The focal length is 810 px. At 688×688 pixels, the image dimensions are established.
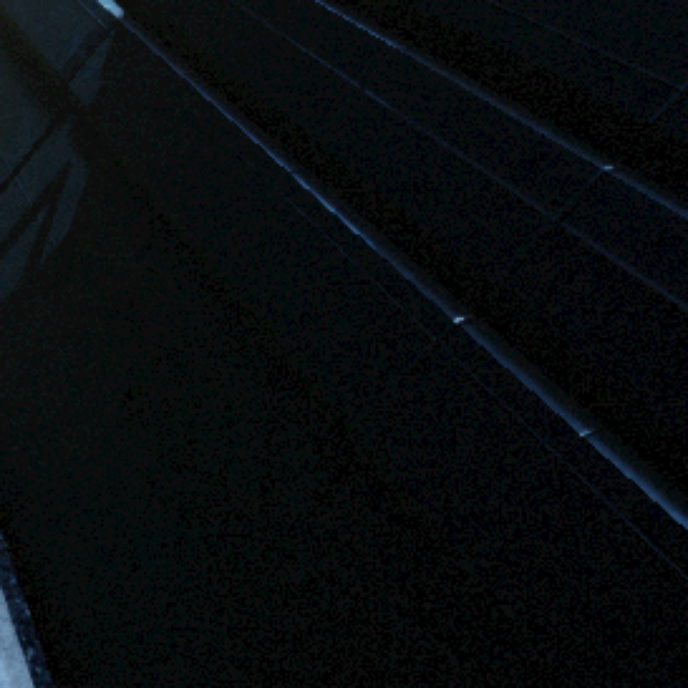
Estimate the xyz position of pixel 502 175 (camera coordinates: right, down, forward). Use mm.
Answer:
(727, -824, 3992)

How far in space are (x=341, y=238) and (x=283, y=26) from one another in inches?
69.5

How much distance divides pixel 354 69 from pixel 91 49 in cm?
290

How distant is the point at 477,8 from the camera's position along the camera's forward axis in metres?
4.41

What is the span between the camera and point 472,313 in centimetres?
392

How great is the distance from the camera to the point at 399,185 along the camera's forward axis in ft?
14.0

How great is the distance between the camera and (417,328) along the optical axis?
394 cm

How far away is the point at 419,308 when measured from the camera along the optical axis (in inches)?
156

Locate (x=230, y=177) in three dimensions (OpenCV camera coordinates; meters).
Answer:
(-0.72, -1.05, 4.92)

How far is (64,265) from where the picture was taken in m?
5.82

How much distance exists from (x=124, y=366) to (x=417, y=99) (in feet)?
8.03

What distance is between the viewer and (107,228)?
225 inches

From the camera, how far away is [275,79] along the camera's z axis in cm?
502

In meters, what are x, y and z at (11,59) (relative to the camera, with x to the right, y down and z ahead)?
(-3.30, -2.84, 7.39)

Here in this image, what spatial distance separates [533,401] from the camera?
11.7 ft
